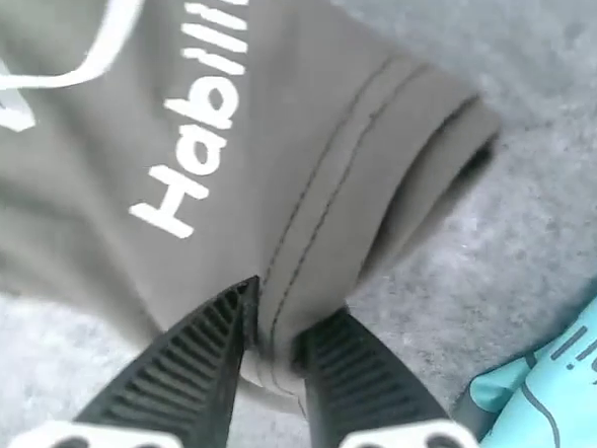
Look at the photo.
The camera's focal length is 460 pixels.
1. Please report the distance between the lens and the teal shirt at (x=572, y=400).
0.182m
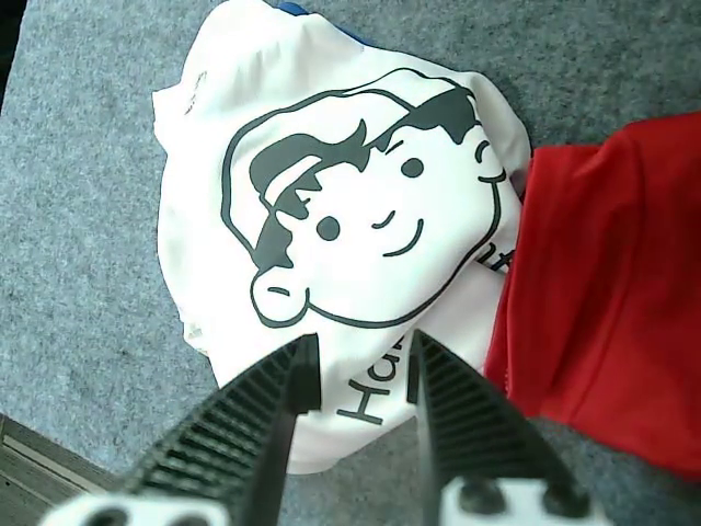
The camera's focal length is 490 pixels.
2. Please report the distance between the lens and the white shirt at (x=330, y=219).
0.207m
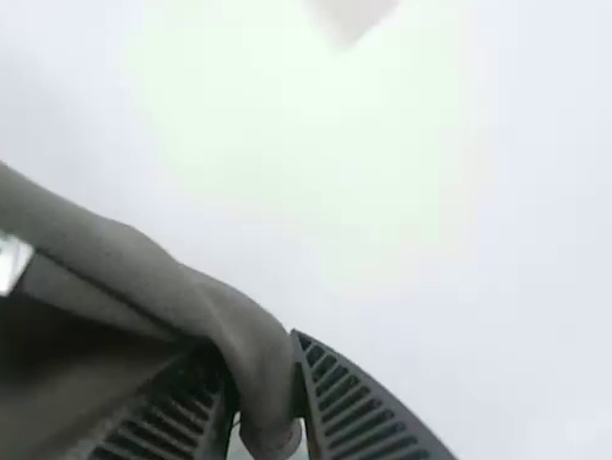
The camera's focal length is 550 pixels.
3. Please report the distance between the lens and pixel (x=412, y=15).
0.454m
